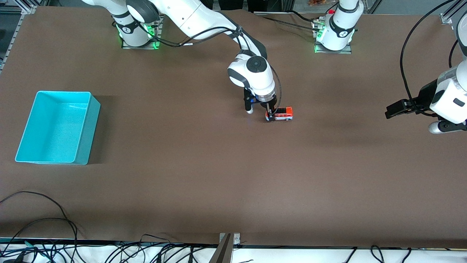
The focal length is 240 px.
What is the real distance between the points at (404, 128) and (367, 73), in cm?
31.6
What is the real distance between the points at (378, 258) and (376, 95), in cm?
72.4
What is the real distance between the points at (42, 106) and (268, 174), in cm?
108.0
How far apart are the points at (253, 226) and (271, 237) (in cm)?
8.5
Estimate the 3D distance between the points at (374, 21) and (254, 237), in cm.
129.0
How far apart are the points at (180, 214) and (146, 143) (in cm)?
35.7
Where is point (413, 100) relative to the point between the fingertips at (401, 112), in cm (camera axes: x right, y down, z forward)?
-3.8, -2.4, -9.6
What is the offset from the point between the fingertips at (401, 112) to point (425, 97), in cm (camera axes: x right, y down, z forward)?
-3.4, -2.5, -13.0
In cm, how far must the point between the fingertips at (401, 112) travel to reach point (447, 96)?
21.3
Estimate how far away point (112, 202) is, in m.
1.004
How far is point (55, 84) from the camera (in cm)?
118.8
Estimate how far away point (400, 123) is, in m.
1.121
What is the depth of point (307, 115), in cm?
112.9
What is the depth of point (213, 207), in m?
0.998
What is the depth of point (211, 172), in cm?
104.5
